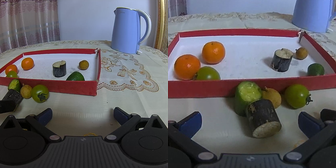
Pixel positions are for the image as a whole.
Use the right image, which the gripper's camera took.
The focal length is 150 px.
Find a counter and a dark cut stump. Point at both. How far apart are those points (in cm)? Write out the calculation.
Counter: at (206, 110), depth ≈ 18.8 cm
Dark cut stump: at (263, 120), depth ≈ 14.8 cm
Difference in the image plane ≈ 7.1 cm
Depth difference = 18.8 - 14.8 = 4.0 cm
Total distance = √(difference in the image plane² + depth difference²) = √(7.1² + 4.0²) = 8.1 cm
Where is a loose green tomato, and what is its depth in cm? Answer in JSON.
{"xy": [297, 96], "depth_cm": 19.0}
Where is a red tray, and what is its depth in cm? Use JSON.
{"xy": [221, 88], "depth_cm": 19.4}
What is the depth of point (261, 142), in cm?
15.7
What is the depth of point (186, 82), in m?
0.181
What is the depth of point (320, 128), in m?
0.093
